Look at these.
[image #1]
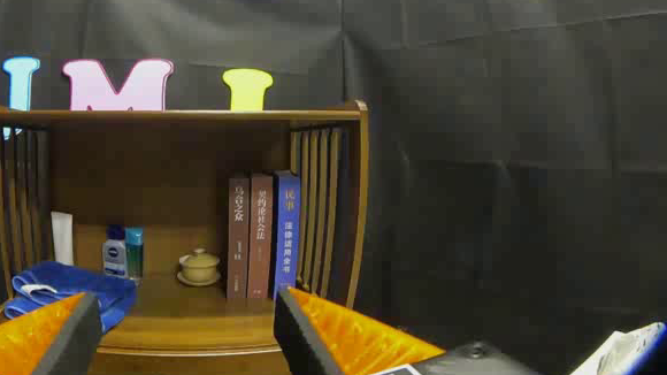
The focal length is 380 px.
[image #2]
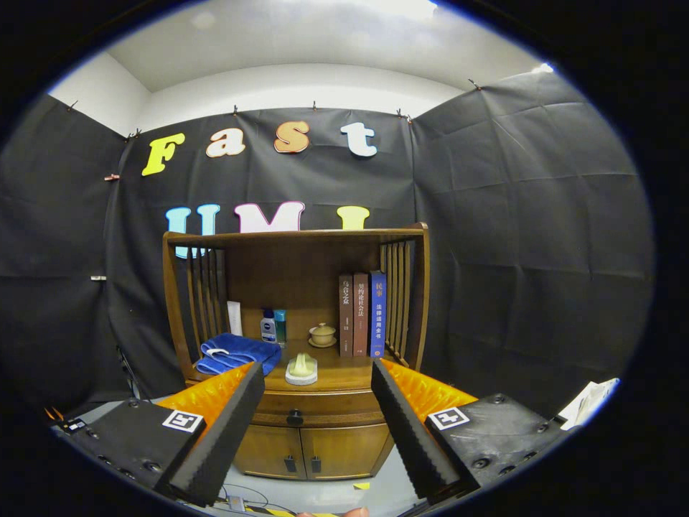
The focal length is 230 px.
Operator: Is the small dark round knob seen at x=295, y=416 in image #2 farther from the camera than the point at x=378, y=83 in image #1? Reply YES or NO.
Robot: NO
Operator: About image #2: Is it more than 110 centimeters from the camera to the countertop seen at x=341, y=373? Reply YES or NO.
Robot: NO
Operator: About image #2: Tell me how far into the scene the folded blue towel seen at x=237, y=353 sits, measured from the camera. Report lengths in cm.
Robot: 48.2 centimeters
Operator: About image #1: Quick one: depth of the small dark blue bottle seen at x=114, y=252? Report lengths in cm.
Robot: 66.3 centimeters
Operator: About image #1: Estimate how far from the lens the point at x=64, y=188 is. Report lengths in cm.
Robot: 64.9 centimeters
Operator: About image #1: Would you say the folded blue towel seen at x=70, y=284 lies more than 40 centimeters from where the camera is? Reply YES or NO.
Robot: YES
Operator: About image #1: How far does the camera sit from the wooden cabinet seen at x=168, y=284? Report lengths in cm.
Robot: 68.9 centimeters
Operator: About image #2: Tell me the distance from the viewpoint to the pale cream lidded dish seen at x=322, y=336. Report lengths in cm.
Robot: 67.1 centimeters
